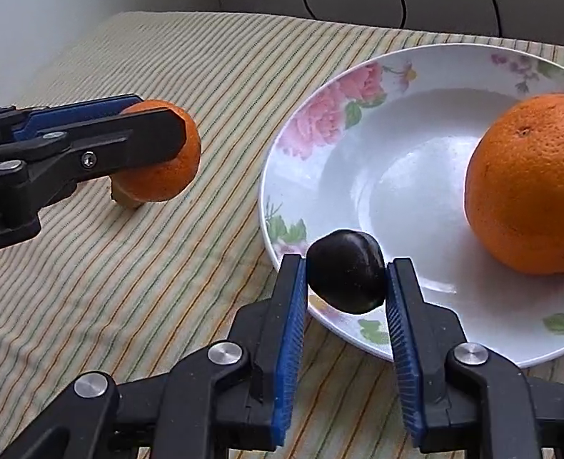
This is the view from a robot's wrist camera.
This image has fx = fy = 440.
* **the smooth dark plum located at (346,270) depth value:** 112 mm.
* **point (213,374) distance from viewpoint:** 78 mm.
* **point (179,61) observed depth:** 346 mm.
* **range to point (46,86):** 404 mm.
